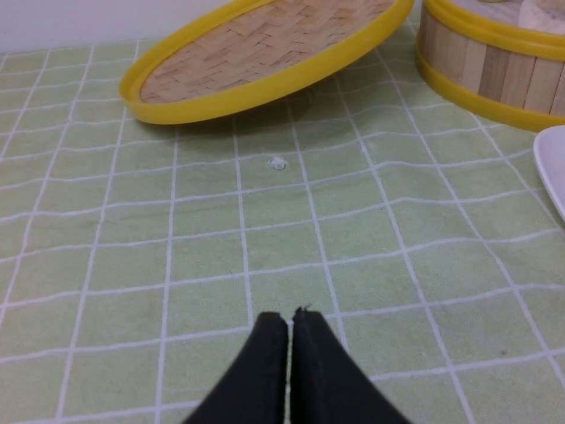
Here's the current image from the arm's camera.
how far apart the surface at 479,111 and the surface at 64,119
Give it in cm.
I get 34.8 centimeters.

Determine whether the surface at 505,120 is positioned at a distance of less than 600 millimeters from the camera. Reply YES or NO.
YES

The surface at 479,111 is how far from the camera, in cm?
41.9 centimeters from the camera.

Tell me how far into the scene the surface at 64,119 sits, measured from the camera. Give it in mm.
466 millimeters, roughly.

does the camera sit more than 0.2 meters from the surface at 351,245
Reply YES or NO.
YES

